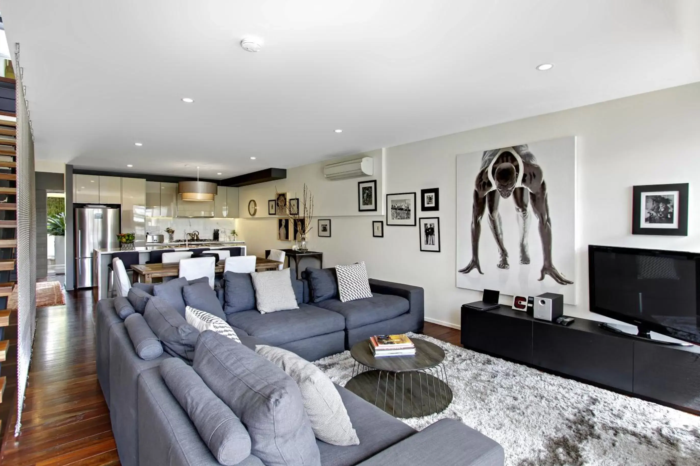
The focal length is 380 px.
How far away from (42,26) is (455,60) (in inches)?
99.3

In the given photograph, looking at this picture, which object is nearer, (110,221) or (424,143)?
(424,143)

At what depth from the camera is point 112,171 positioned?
7.75 metres

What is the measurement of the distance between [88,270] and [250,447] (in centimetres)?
768

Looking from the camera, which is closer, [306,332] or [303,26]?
[303,26]

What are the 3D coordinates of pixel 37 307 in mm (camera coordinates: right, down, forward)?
(-4794, 1140, 5655)

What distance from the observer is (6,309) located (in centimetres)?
160

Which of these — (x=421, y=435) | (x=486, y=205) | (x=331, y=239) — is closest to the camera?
(x=421, y=435)

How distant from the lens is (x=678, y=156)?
123 inches

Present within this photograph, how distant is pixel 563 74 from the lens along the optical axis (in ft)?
9.48

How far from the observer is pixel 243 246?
7.30 meters

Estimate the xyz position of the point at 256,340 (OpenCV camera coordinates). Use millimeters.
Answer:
(-706, 814, 2831)

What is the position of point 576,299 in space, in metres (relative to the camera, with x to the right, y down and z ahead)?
(2.19, 0.64, 3.70)

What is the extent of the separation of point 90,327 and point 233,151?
3.05 meters

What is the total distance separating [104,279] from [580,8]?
6892mm

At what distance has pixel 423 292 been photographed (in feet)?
15.5

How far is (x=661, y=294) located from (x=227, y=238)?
881cm

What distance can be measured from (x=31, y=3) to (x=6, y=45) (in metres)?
0.29

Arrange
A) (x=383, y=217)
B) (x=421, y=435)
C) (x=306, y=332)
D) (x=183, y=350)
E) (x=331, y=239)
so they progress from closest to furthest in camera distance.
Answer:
(x=421, y=435)
(x=183, y=350)
(x=306, y=332)
(x=383, y=217)
(x=331, y=239)

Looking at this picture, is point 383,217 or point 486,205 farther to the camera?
point 383,217

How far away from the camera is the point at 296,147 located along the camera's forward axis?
18.2 ft

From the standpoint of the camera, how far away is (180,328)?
197cm

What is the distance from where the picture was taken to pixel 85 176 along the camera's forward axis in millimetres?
7334
